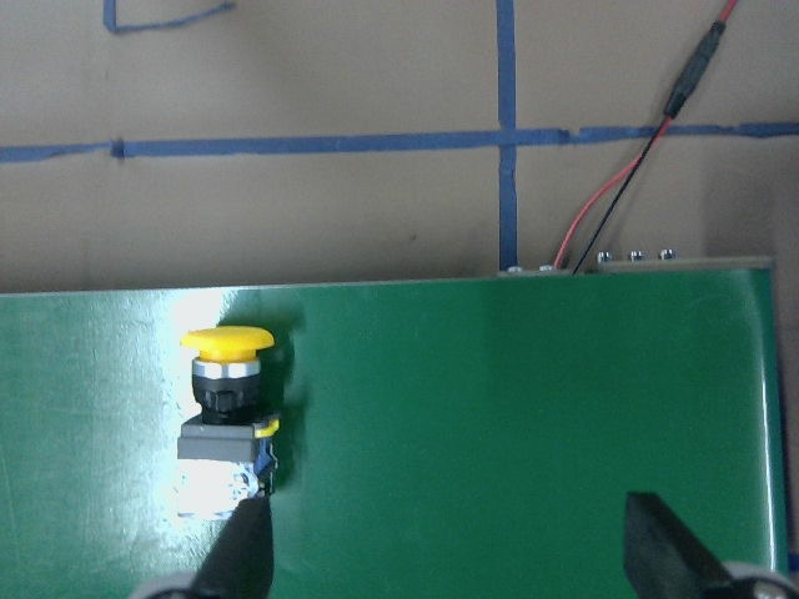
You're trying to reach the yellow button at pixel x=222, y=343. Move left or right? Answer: left
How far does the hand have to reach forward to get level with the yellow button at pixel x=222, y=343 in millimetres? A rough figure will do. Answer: 100 millimeters
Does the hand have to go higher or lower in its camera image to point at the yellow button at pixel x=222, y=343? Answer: up
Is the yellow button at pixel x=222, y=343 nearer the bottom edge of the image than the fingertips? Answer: no
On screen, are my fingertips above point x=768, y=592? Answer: yes
